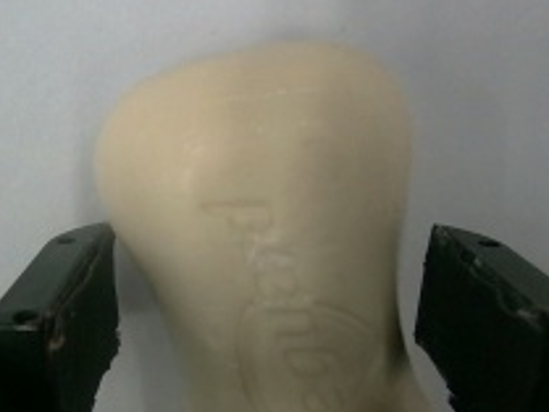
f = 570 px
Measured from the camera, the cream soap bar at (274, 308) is 8.5 centimeters away.
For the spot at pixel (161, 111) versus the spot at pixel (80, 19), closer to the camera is the spot at pixel (161, 111).
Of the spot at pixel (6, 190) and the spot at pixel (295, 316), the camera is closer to the spot at pixel (295, 316).
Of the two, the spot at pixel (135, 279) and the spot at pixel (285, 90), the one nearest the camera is the spot at pixel (285, 90).
